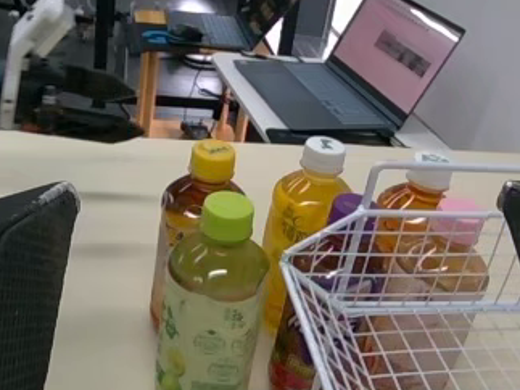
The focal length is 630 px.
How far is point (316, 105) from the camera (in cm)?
122.2
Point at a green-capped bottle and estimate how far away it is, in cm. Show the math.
Location: (206, 308)
Edges: (162, 290), (261, 306)
Span in the image = √((261 − 162)² + (306 − 290)²) = 100 px
Physical span ≈ 6.1 cm
Distance from the camera = focal length × physical span ÷ span in the image = 630 × 6.1 ÷ 100 = 38.4 cm
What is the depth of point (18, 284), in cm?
7.8
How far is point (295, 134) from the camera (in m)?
1.114
